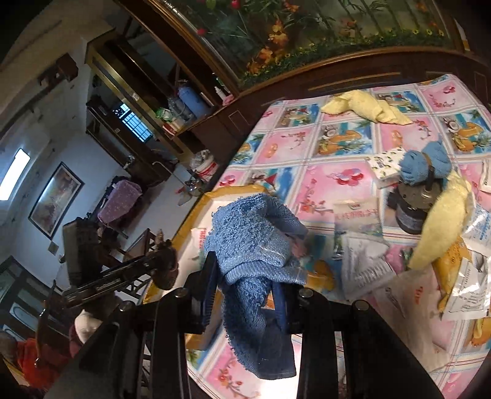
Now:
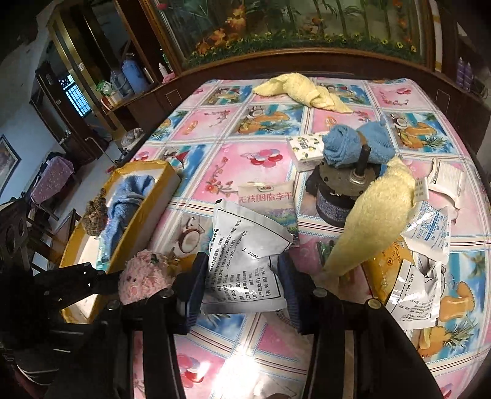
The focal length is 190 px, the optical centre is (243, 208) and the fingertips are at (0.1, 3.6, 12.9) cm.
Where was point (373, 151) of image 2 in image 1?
[436, 169]
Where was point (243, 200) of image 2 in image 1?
[338, 217]
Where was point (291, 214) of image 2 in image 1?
[378, 228]
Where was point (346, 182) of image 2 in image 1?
[418, 197]
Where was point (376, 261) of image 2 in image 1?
[443, 260]
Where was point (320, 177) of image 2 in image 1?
[399, 194]
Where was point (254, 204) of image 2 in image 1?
[349, 221]
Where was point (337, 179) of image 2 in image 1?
[412, 195]
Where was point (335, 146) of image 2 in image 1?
[409, 169]
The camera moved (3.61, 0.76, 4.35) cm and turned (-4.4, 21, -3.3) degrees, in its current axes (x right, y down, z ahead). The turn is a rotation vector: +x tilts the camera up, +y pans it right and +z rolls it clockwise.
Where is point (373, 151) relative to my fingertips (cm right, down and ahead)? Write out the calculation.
Same point in image 1: (436, 169)
Lens distortion: too large to triangulate
Estimated depth ~ 12.6 cm
Right of the camera ~ 10.8 cm
Down from the camera ~ -4.7 cm
Offset = (right, down, depth) - fingertips = (10.8, -4.7, 12.6) - (0.1, 3.6, 12.9) = (10.7, -8.3, -0.3) cm
Between the fingers? no
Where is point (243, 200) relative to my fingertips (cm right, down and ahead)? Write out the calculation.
Same point in image 1: (338, 217)
Lens distortion: too large to triangulate
Estimated depth ~ 21.8 cm
Right of the camera = (x - centre x) * depth / focal length = (243 - 243) * 21.8 / 190 = 0.0 cm
Down from the camera = (y - centre y) * depth / focal length = (200 - 208) * 21.8 / 190 = -0.9 cm
Offset = (right, down, depth) - fingertips = (0.0, -0.9, 21.8) - (0.1, 3.6, 12.9) = (-0.1, -4.5, 8.9) cm
Between the fingers? no
